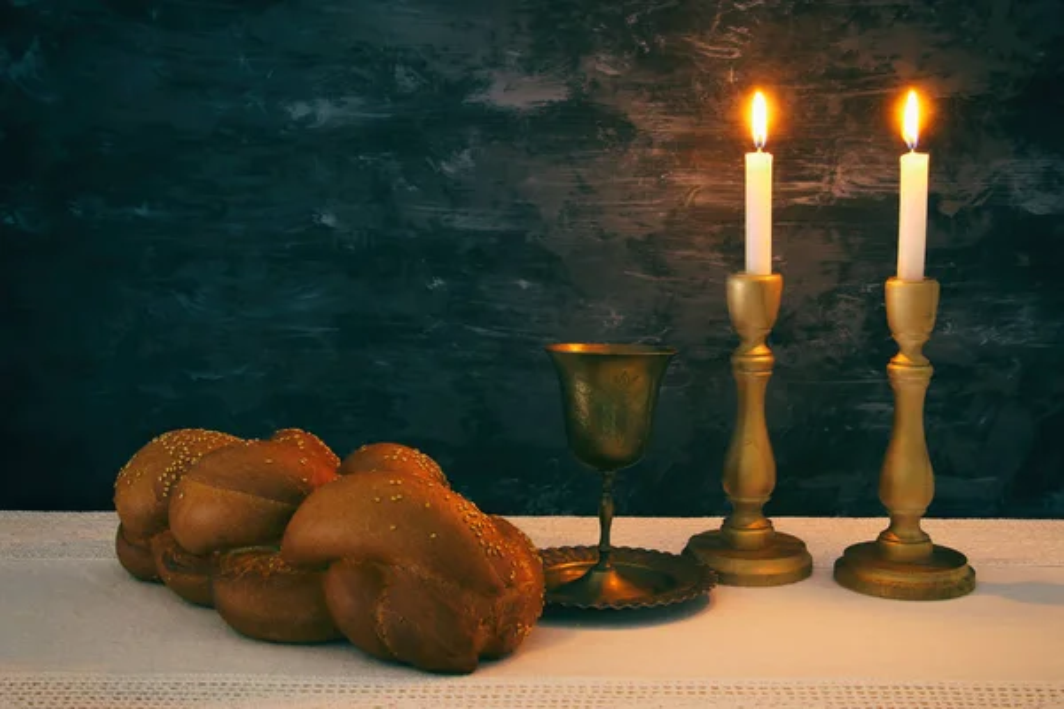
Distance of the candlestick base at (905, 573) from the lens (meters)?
Roughly 1.44 m
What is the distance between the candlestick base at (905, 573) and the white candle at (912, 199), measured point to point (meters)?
Roughly 0.26 m
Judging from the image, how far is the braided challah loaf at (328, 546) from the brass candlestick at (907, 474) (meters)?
Roughly 0.43 m
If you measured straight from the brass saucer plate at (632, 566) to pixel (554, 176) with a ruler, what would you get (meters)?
Roughly 0.43 m
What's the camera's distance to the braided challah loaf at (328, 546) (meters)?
Roughly 1.30 m
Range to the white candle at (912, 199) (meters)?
Roughly 1.46 m
